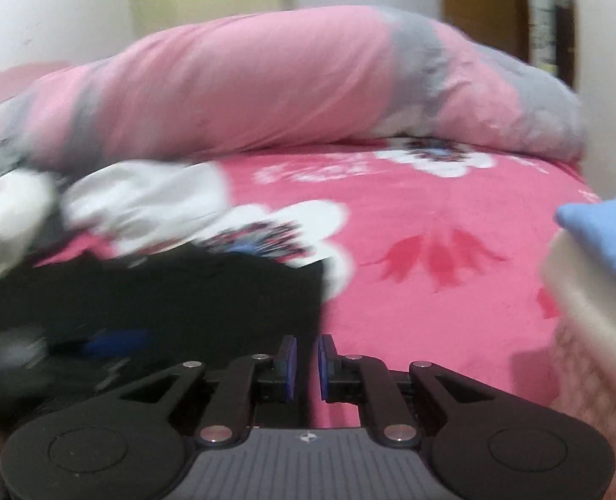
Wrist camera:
How far is it from the black garment at (163, 298) over to point (450, 361)? Give it in inches.
Answer:
10.4
Estimate the distance between the camera and point (526, 356). Give it in inches.
Answer:
7.8
The black garment at (163, 298) is less than 20 inches from camera, true?
Answer:
yes
How far is point (269, 63) from where the picture was taken? Give it in inches.
Answer:
17.4
What's the length of the vector from point (269, 63) to point (437, 240)? Give it in inches.
Answer:
14.7
depth of point (437, 240)
Give it in inches.
Answer:
13.0
Where along the depth axis is point (155, 291), counting from the camera? Give it in inches.
Answer:
11.7
What depth does the camera see point (288, 139) at? Give it in inches.
Answer:
21.5
